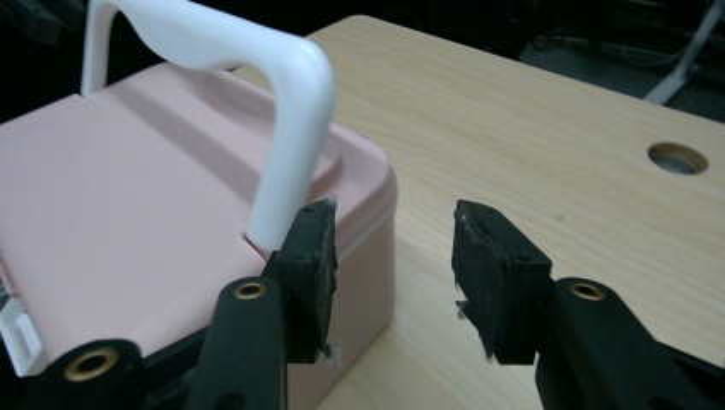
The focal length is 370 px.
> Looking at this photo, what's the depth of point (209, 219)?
Looks like 18.0 cm.
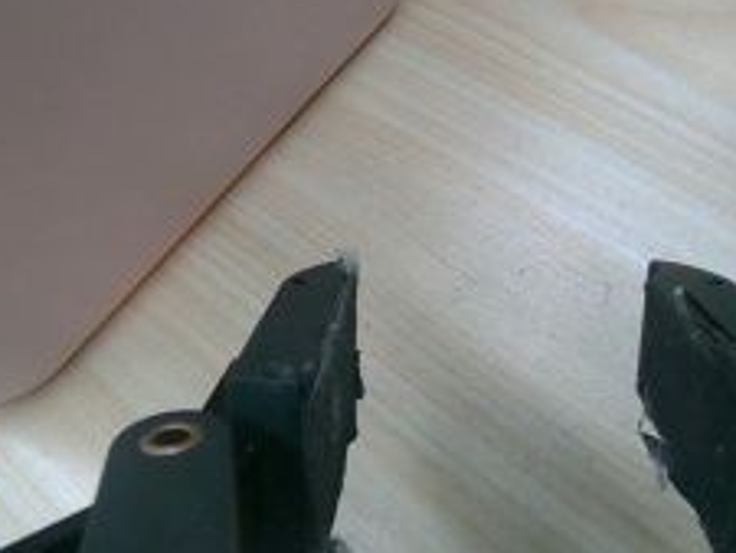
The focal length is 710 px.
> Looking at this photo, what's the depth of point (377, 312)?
Looks like 14.3 cm.
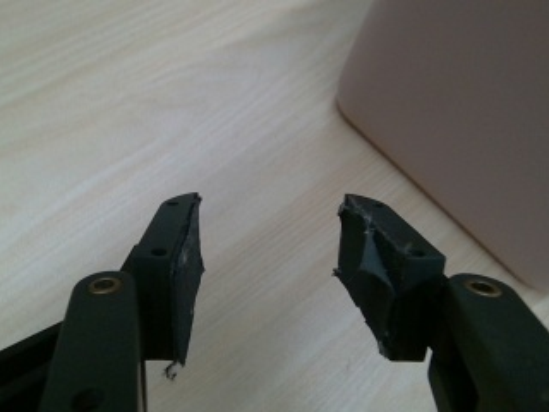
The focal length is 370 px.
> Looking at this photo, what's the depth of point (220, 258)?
Looks like 17.1 cm.
